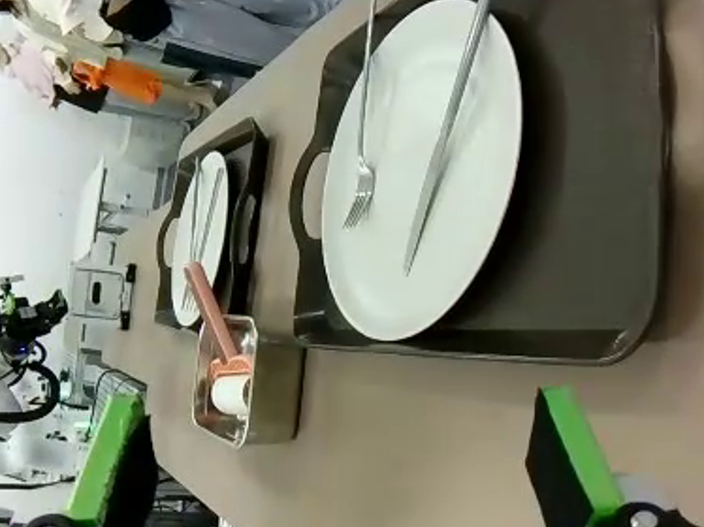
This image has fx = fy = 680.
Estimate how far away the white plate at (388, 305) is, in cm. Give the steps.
Actual size ≈ 25.9 cm
Edges: (376, 337), (467, 1)
Apparent size = √((467 − 376)² + (337 − 1)²) = 348 px
Distance = focal length × actual size / apparent size = 680 × 25.9 / 348 = 50.6 cm
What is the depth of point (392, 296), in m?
0.51
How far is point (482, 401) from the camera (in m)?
0.41
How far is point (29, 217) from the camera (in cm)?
450.7
